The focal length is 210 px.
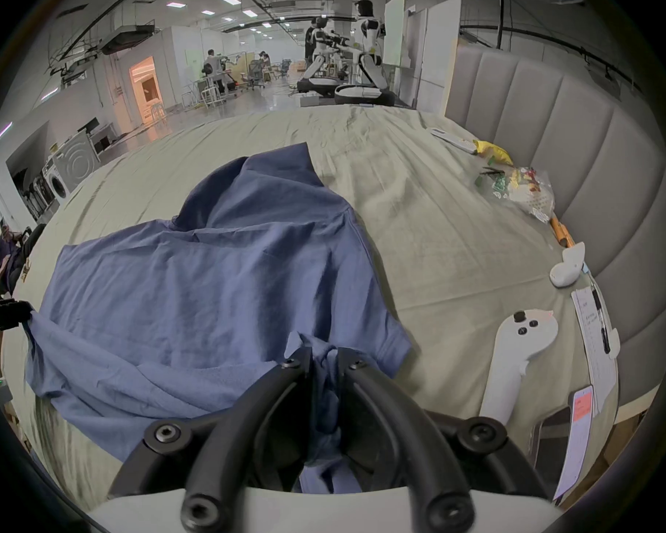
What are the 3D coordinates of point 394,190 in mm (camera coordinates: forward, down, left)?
(283, -110, -91)

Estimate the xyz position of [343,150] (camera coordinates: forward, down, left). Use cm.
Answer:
(36.0, -22.3, -2.2)

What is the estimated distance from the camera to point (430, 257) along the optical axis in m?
0.214

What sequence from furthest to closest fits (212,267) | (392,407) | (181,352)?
(212,267) → (181,352) → (392,407)

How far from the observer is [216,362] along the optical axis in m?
0.146

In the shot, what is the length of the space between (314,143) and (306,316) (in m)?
0.365

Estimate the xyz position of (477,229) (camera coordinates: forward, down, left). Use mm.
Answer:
(245, -51, -203)

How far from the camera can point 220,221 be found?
0.744 feet

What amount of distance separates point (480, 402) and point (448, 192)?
29.4 centimetres

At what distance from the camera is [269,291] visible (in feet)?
0.602

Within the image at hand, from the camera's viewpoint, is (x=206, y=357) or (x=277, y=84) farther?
(x=277, y=84)

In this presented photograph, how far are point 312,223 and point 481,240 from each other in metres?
0.225

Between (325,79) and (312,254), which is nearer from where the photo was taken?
(312,254)

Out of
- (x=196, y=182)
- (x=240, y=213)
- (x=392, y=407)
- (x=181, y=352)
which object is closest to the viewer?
(x=392, y=407)

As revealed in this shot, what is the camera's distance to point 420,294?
19.0cm

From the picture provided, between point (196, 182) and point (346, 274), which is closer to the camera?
point (346, 274)

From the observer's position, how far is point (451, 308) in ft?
0.595

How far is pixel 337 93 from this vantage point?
1971 mm

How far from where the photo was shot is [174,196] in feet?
0.915

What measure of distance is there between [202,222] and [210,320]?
0.133 metres

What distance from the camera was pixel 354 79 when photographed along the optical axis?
2.484 metres

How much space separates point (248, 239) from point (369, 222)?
5.58 inches

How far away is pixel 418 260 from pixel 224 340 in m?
0.206
